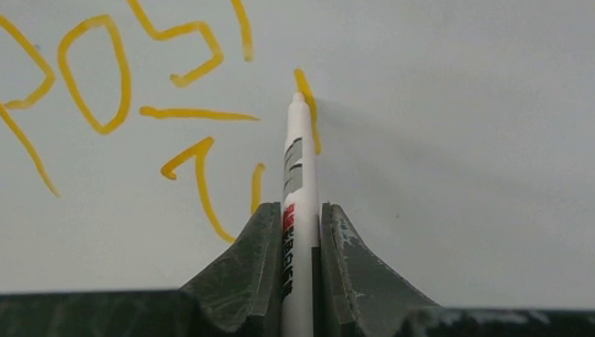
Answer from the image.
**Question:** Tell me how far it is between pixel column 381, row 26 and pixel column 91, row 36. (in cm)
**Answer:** 10.6

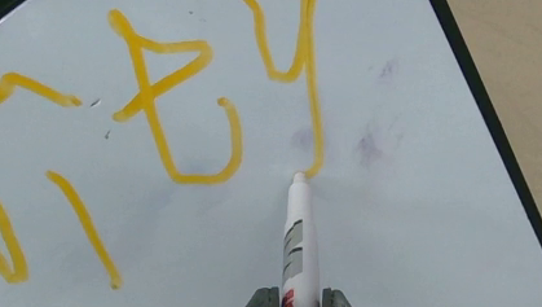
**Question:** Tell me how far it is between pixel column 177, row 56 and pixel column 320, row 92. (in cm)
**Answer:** 4.6

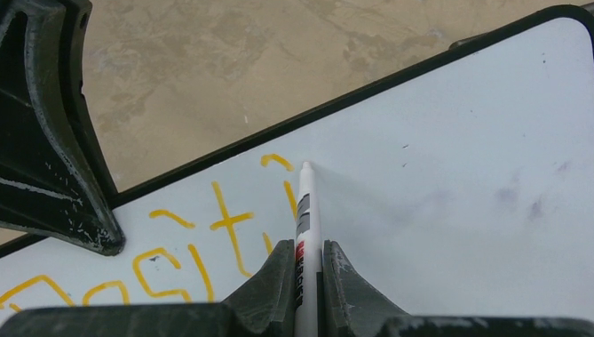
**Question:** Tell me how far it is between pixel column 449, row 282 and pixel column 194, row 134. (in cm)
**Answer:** 30.9

